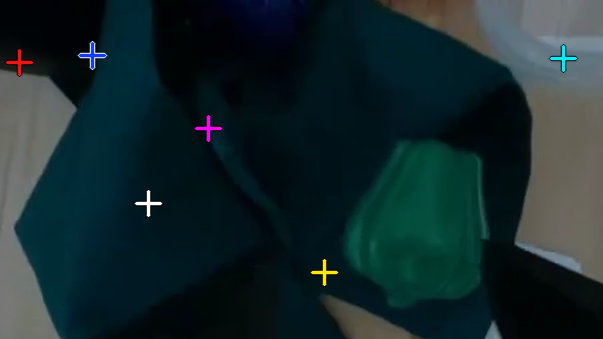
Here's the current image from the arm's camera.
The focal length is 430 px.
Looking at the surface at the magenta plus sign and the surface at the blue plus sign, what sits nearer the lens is the surface at the magenta plus sign.
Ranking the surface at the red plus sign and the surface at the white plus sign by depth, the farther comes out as the surface at the red plus sign.
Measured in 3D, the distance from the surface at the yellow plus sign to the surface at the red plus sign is 15.1 cm.
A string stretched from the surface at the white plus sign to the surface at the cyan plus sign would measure 16.4 cm.
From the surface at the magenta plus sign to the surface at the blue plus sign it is 8.9 cm.
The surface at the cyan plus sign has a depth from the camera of 16.4 cm.
